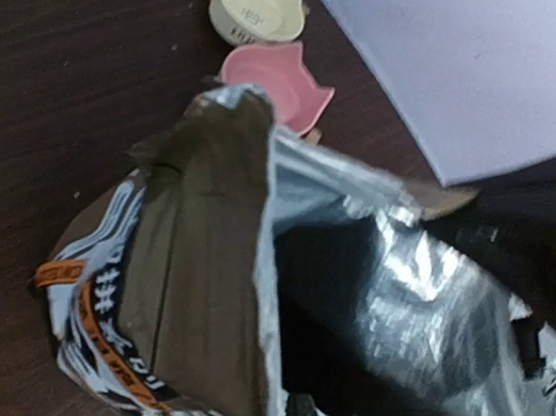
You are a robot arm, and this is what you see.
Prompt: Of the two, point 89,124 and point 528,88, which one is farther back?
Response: point 528,88

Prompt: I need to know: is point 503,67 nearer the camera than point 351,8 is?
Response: yes

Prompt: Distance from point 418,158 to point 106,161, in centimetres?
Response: 48.2 cm

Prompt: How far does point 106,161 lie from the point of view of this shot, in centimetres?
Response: 38.9 cm

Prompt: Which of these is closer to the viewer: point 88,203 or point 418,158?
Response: point 88,203

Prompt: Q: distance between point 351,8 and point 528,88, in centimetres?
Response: 34.9 cm

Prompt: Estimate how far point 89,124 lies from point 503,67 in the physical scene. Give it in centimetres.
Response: 59.2 cm

